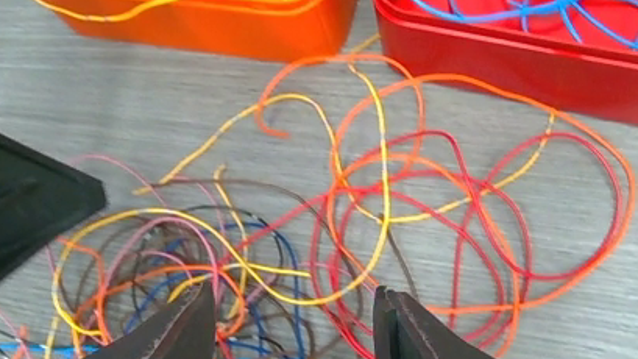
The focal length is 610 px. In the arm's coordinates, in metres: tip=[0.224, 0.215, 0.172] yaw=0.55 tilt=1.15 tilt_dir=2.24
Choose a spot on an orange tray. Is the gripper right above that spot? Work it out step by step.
Orange tray: at (244, 17)
Spot straight below the gripper: (380, 352)
Gap right in the image ~ -0.056 m
Gap up in the image ~ 0.159 m
Image right, in the arm's axes = (cos(yaw), sin(yaw)) = (cos(0.55), sin(0.55)) = (0.853, 0.523)
Image up, in the arm's axes = (-sin(yaw), cos(yaw)) = (-0.523, 0.853)
Move = gap right * image right + gap up * image up = -0.056 * (0.853, 0.523) + 0.159 * (-0.523, 0.853) = (-0.131, 0.106) m
Target = tip + move = (0.224, 0.215) + (-0.131, 0.106) = (0.093, 0.321) m
Length of the move = sqrt((-0.131)**2 + 0.106**2) = 0.169 m
Lined up (within 0.02 m)? 0.169 >= 0.02, so no
